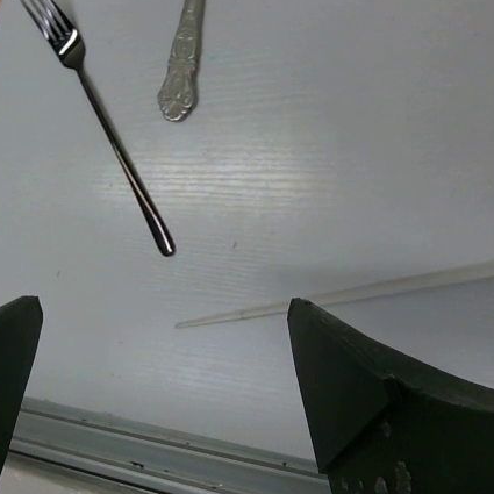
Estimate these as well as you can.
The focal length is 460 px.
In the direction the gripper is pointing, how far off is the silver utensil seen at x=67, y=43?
239 millimetres from the fingertips.

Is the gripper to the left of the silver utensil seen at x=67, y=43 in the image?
Nope.

